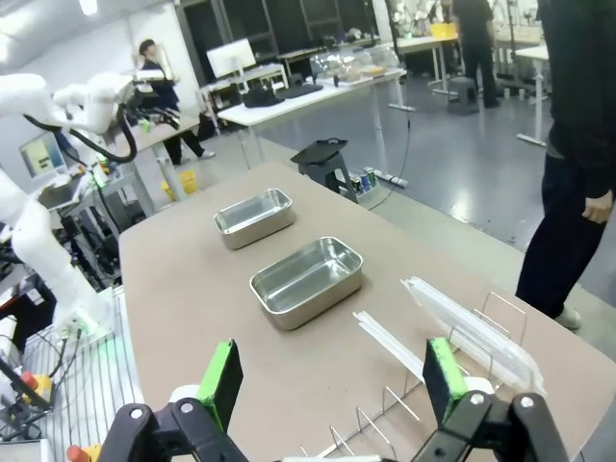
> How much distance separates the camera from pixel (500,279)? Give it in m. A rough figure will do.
Approximately 1.60 m
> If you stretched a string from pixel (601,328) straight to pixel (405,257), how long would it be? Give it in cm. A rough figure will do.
Approximately 129 cm
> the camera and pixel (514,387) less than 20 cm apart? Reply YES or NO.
NO
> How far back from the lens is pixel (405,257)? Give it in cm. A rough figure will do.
Approximately 65 cm
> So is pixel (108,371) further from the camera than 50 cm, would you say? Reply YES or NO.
YES
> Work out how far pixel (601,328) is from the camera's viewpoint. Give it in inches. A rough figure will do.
Approximately 45 in
